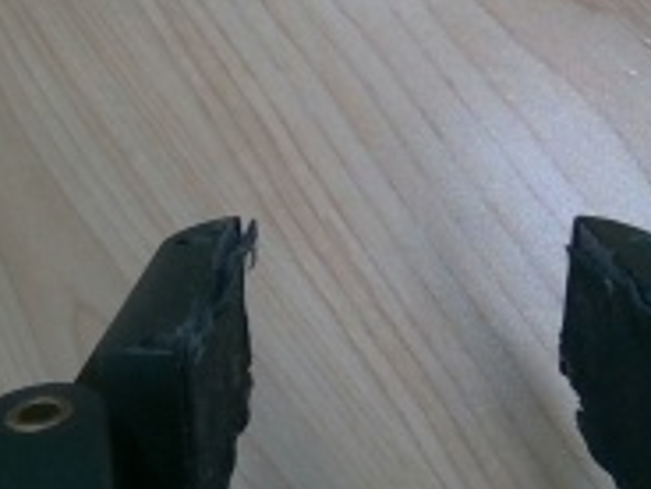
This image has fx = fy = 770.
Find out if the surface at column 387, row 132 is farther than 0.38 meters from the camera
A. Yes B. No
B. No
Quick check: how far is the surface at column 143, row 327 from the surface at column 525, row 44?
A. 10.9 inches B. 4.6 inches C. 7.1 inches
B. 4.6 inches
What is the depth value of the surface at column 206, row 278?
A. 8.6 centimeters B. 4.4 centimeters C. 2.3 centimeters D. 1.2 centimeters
A. 8.6 centimeters
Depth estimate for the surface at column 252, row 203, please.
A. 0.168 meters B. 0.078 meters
A. 0.168 meters
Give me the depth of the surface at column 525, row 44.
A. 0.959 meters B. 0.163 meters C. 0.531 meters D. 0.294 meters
B. 0.163 meters
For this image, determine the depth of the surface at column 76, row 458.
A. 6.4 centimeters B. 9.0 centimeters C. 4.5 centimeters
A. 6.4 centimeters
